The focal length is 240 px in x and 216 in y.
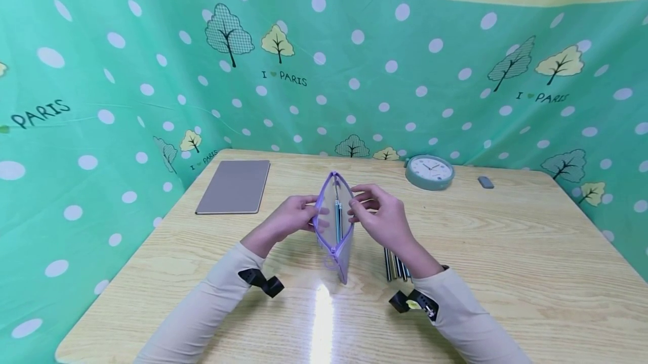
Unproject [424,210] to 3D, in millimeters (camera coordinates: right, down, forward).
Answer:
(235, 78, 575)

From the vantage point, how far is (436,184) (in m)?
0.623

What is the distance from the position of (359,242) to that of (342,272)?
109 millimetres

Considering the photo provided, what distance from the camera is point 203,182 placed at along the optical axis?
63.4 centimetres

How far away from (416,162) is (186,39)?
0.654 metres

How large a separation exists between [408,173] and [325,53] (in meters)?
0.393

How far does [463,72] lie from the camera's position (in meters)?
0.500

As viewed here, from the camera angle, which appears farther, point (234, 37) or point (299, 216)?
point (234, 37)

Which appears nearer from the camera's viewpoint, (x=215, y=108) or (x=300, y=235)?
(x=300, y=235)

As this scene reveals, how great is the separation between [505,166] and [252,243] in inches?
29.19

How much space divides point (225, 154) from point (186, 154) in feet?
0.351

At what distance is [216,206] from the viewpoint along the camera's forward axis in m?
0.566

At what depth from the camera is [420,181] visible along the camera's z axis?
629 mm

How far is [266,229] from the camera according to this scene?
364mm

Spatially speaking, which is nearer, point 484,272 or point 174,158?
point 484,272

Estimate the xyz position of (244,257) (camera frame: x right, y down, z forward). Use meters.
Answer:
(-0.121, 0.121, 0.344)

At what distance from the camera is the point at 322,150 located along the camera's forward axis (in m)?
0.732

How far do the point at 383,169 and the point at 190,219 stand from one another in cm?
52.6

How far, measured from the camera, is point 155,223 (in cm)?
52.8

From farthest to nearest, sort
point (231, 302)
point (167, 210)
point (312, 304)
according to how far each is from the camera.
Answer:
point (167, 210)
point (312, 304)
point (231, 302)

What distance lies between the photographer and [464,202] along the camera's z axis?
0.593 meters

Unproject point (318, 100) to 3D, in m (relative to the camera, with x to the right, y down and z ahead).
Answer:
(-0.023, -0.227, 0.590)

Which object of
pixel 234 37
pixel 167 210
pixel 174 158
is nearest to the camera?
pixel 234 37
